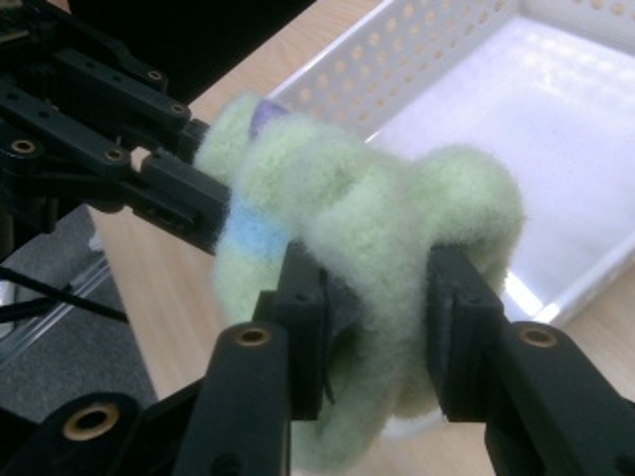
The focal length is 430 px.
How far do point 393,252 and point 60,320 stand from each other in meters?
1.446

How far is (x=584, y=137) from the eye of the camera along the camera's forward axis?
0.872ft

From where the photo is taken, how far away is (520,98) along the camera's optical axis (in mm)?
298

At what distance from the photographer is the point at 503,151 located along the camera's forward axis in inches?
11.21

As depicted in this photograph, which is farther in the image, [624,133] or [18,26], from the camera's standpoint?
[624,133]

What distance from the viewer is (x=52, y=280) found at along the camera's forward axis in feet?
4.539

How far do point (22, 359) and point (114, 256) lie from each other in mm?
1162

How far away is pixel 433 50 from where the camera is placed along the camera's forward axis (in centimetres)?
31.8

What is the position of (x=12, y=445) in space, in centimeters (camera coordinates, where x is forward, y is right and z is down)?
(43.3, -30.2, 20.6)

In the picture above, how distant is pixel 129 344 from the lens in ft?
3.723

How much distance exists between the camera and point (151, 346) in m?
0.322

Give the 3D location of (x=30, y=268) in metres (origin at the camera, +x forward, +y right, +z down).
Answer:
(1.463, -0.961, 0.103)

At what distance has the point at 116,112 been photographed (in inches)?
6.51

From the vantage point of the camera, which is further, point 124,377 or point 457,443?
point 124,377

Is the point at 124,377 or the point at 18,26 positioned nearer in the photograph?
the point at 18,26

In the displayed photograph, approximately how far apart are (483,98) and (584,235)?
128 millimetres

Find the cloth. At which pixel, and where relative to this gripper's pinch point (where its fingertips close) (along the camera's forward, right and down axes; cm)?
(366, 246), offset (-3.4, -0.3, -0.5)

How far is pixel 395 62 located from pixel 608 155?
0.497 ft
